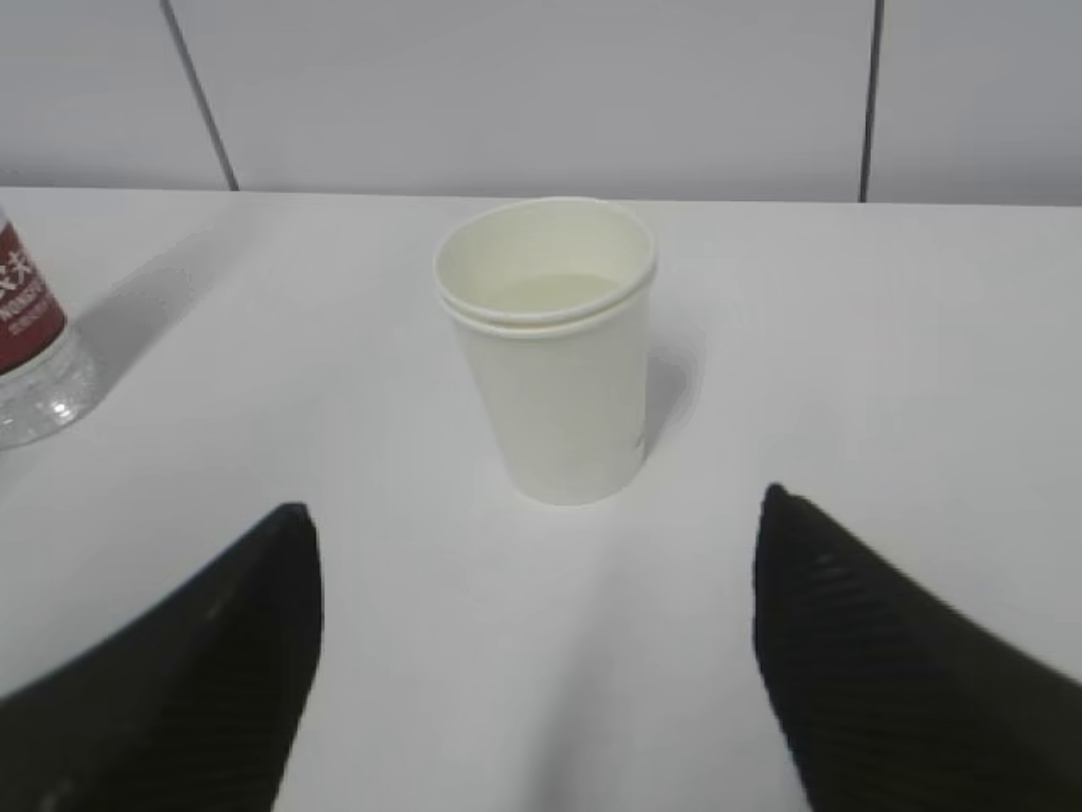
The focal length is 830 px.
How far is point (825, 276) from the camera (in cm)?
38.3
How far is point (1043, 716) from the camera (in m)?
0.067
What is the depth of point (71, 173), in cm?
63.8
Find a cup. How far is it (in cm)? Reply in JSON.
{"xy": [551, 345], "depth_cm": 24.0}
